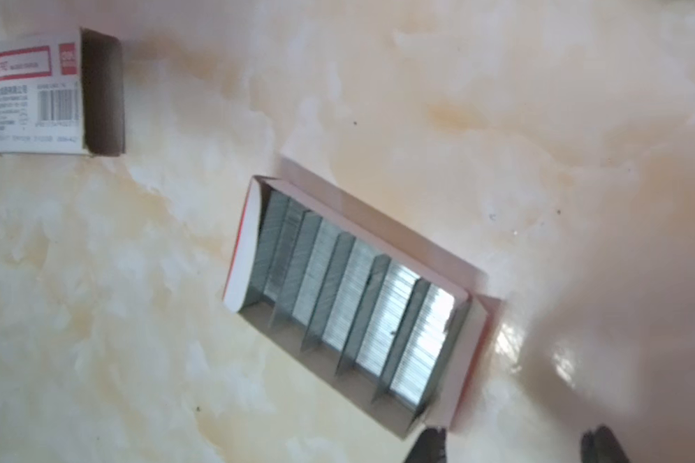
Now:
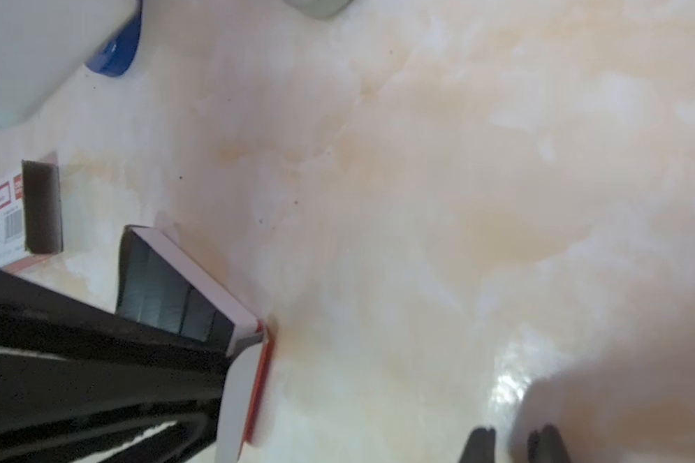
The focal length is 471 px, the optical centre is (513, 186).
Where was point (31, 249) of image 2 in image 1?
[88, 147]
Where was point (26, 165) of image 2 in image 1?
[85, 34]
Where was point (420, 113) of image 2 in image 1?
out of view
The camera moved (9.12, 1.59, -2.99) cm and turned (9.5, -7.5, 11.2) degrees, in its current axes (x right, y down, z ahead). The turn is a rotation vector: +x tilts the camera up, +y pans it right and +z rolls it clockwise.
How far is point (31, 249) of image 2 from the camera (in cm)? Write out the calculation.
Same point in image 1: (88, 147)
Lens distortion: small
Without the rotation = (88, 147) rotated by (-9.5, 7.5, -11.2) degrees = (191, 295)
Parallax in x = 191 - 31 = 160 px
Pixels from centre = 191 - 513 = -322 px
Depth = (focal length · move right - pixels from centre · move ahead) / parallax = (471 · 9.12 - (-322) · (-2.99)) / 160 = (4295.52 - 962.78) / 160 = 3332.74 / 160 = 20.8 cm
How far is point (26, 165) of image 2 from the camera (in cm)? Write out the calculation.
Same point in image 1: (85, 34)
Lens distortion: small, but non-square pixels can throw off triangulation
Estimated depth ≈ 21.1 cm
